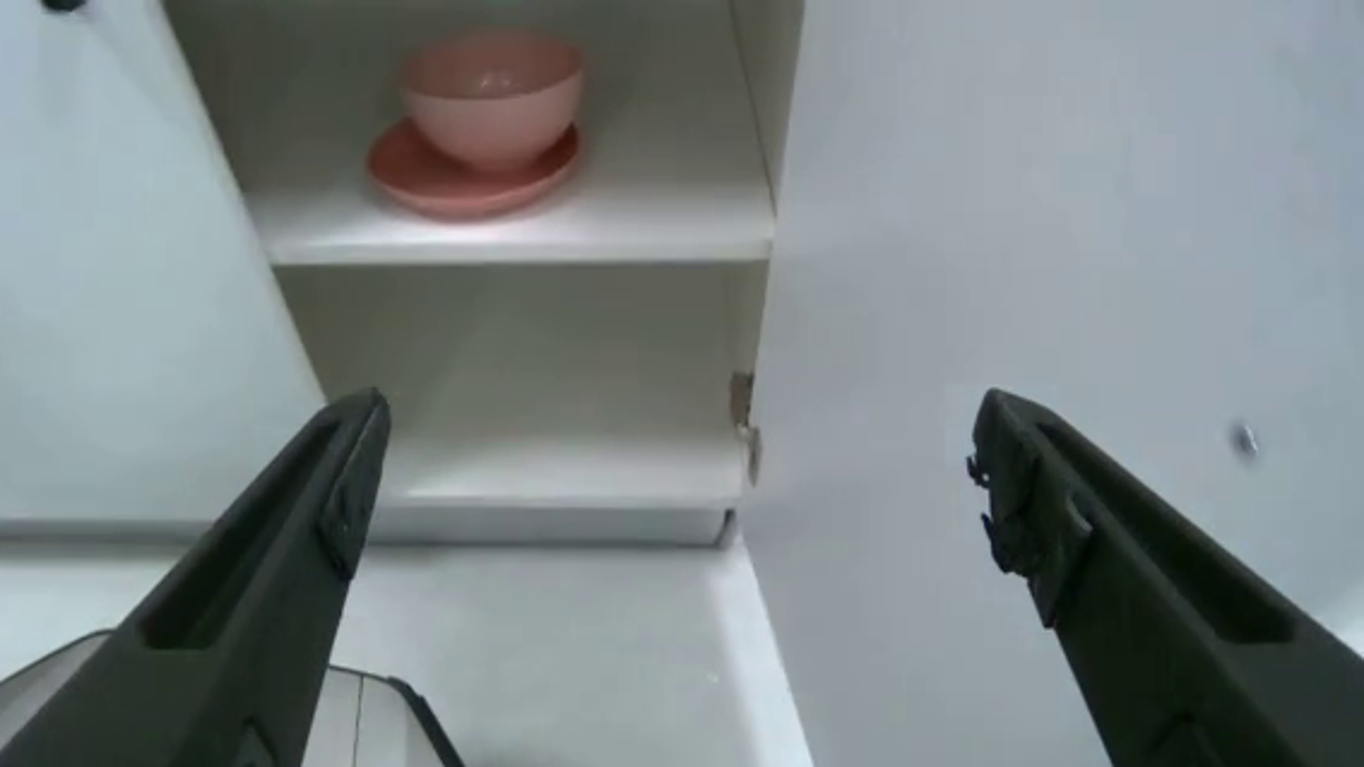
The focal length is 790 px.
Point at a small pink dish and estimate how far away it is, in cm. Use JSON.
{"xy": [436, 188], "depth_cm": 57.6}
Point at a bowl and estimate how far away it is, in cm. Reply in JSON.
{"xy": [506, 104], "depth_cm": 54.6}
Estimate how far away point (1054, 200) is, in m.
0.270
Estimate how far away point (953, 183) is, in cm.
32.9
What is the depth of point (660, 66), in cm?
72.4
